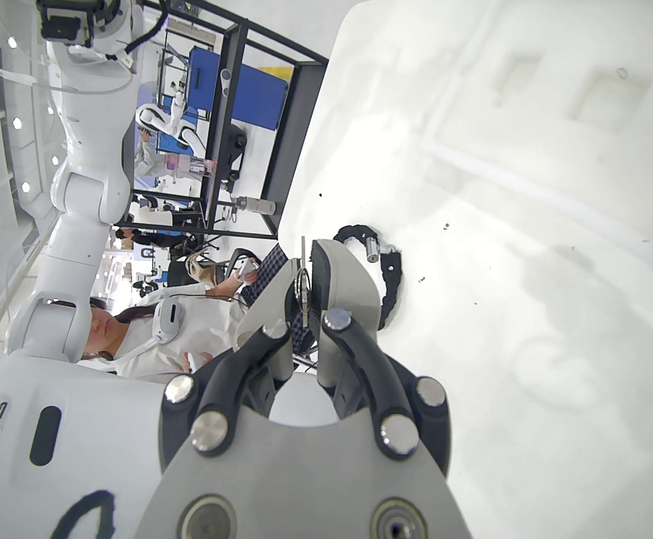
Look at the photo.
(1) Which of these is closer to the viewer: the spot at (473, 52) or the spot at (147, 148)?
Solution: spot at (473, 52)
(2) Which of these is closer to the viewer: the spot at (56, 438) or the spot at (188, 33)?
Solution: spot at (56, 438)
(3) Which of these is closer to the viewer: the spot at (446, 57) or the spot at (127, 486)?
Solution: spot at (127, 486)
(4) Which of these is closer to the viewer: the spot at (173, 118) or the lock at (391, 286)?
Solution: lock at (391, 286)
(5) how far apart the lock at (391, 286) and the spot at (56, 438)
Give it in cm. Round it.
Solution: 48
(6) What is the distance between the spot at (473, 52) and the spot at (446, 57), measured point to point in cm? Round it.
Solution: 7
